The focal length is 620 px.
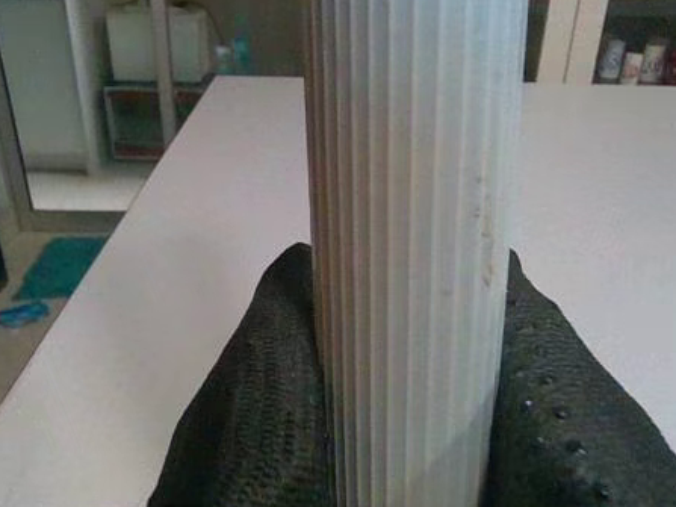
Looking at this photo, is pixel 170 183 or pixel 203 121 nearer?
pixel 170 183

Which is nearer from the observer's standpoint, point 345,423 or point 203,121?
point 345,423

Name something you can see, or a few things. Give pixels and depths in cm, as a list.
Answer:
- pole [413,170]: 5.8 cm

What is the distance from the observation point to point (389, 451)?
6.6cm

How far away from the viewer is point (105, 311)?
340mm

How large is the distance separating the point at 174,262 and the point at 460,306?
13.70 inches

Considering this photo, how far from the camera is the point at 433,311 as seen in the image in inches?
2.40

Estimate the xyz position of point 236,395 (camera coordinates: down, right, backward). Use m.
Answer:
(0.014, -0.010, -0.063)

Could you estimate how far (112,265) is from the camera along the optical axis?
1.250ft

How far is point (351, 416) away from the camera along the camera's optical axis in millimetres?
68

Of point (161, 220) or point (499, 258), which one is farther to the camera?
point (161, 220)

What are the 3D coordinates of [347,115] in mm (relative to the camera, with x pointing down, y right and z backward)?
(-13, 1, -60)

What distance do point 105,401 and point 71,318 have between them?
69mm

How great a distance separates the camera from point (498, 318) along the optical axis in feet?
0.212

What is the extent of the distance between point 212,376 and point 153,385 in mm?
240

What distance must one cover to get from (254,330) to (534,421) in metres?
0.032

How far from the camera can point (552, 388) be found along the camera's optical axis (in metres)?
0.062

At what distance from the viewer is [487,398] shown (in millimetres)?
66
